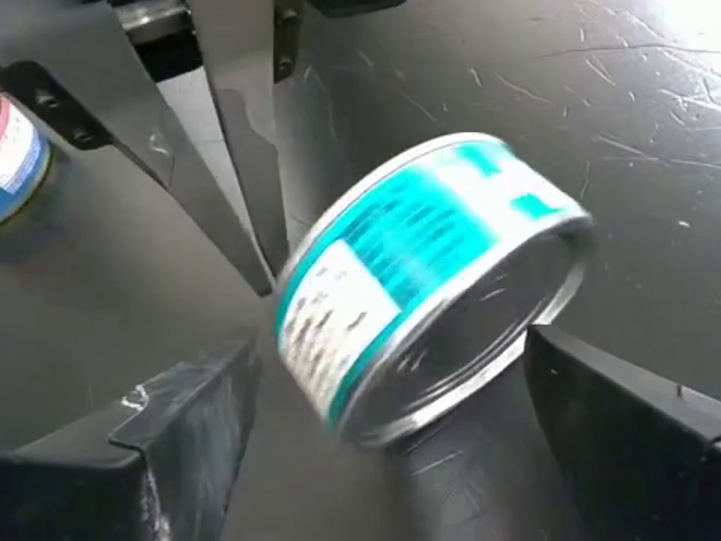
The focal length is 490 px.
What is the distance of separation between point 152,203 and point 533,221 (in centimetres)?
20.4

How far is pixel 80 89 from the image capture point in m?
0.105

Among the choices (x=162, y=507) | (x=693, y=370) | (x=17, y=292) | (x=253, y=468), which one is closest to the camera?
(x=162, y=507)

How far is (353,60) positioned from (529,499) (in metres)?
0.216

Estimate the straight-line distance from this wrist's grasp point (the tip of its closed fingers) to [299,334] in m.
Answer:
0.024

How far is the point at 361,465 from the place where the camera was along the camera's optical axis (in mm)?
161

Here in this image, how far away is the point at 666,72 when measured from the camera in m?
0.197

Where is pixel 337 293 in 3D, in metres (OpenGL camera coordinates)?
(-0.005, -0.005, -0.108)

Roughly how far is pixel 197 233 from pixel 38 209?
0.378 ft

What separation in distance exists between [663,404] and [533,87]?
0.177 meters

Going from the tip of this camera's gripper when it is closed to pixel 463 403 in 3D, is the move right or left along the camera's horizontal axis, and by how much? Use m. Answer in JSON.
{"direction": "right", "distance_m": 0.024}

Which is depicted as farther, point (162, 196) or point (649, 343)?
point (162, 196)

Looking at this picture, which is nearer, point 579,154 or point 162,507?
point 162,507

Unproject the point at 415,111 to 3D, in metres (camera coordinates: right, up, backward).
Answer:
(0.025, 0.073, -0.225)

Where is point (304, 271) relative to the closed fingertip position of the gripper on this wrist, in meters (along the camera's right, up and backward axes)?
(-0.023, 0.017, -0.005)

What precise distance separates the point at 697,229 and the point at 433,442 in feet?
0.377

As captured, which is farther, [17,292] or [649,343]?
[17,292]

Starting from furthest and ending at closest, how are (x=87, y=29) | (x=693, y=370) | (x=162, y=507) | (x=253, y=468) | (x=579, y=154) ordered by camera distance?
(x=579, y=154) → (x=253, y=468) → (x=693, y=370) → (x=87, y=29) → (x=162, y=507)

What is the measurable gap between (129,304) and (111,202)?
6.9 centimetres

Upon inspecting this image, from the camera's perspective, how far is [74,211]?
0.858 ft

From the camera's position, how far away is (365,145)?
0.224m

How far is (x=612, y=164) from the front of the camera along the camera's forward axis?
7.28 inches

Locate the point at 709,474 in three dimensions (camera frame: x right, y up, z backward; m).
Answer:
(0.042, -0.025, -0.059)

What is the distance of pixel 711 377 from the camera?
0.144 metres

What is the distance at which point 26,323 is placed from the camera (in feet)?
0.764

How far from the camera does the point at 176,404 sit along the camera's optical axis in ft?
0.223

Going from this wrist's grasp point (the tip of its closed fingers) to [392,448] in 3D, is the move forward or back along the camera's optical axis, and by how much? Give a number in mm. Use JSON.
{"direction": "forward", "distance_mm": 51}
